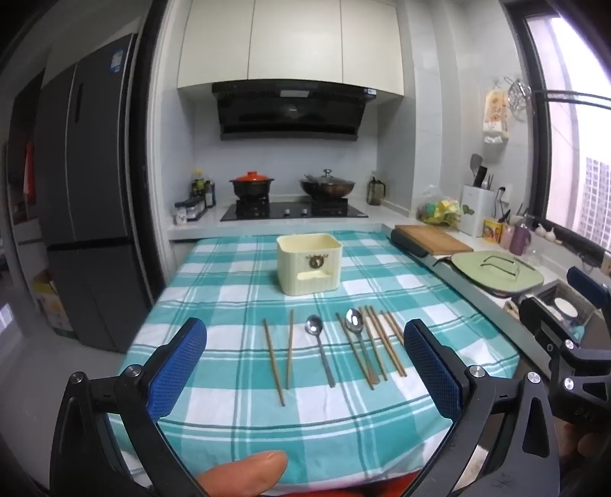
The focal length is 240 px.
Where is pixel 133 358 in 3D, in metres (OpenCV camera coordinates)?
(-0.337, 0.210, 0.343)

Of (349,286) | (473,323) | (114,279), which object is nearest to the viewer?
(473,323)

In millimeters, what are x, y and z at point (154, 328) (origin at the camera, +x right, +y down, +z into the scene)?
(-339, 172, 440)

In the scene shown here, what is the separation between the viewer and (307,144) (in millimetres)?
1433

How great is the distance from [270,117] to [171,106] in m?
0.578

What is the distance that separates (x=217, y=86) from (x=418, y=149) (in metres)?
1.090

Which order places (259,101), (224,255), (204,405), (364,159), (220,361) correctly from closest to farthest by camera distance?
(204,405) → (220,361) → (224,255) → (259,101) → (364,159)

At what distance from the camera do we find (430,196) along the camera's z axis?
1105 mm

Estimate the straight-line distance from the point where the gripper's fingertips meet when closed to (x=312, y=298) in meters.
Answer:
0.473

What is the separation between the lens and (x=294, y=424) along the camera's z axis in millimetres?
270

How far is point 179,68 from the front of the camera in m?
0.809

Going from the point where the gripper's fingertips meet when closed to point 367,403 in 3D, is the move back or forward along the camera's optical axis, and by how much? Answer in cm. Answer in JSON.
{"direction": "forward", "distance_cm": 17.3}

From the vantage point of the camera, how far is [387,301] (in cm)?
57.7

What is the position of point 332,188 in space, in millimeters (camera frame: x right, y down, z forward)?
(146, -331, 1175)

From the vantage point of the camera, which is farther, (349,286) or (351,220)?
(351,220)

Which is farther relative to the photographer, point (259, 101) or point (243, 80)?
point (259, 101)

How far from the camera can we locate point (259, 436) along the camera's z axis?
0.249m

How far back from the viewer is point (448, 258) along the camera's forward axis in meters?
0.656

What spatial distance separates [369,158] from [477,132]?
2.611ft

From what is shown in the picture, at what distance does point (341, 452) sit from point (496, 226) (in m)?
1.108

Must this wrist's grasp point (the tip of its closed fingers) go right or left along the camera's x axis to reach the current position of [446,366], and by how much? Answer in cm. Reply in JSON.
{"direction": "right", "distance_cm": 5.4}

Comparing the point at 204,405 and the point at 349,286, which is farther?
the point at 349,286

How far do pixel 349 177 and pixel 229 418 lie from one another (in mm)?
1553

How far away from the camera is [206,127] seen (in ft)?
4.206

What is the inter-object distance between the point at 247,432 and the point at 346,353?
0.771 feet

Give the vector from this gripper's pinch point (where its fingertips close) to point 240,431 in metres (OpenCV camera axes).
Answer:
(-0.088, 0.216, 0.121)

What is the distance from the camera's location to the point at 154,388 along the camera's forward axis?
5.8cm
